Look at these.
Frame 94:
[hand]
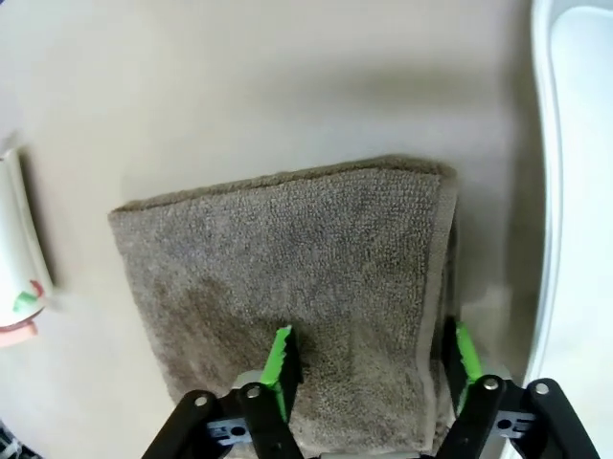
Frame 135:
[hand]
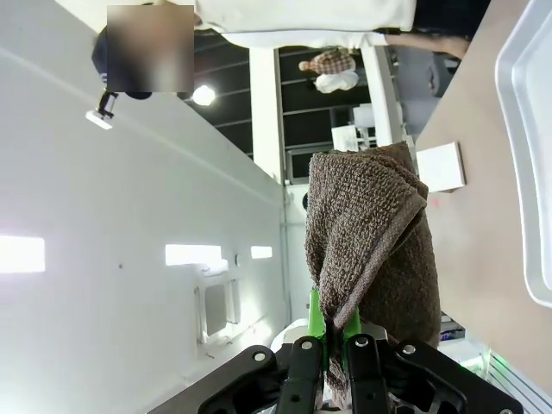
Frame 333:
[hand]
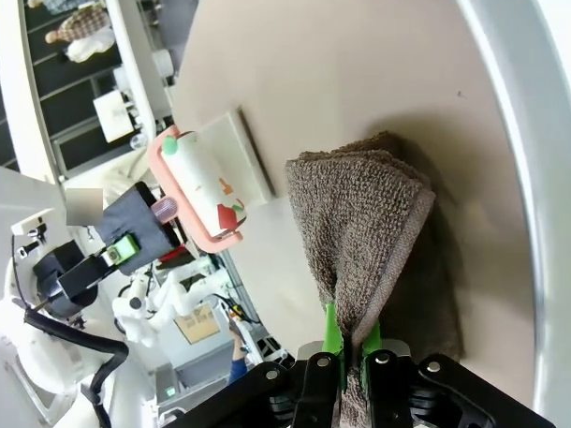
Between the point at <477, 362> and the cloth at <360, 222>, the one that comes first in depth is the cloth at <360, 222>.
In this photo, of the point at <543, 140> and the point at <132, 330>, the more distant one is the point at <132, 330>.
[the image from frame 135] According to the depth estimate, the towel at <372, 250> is 0.11 m from the camera.
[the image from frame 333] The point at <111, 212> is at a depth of 0.33 m.
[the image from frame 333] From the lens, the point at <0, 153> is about 3.97 m away.
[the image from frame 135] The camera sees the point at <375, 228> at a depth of 0.11 m.
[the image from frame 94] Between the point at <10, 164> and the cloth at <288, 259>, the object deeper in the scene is the point at <10, 164>.
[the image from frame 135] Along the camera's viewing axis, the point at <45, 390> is 1.22 m out.
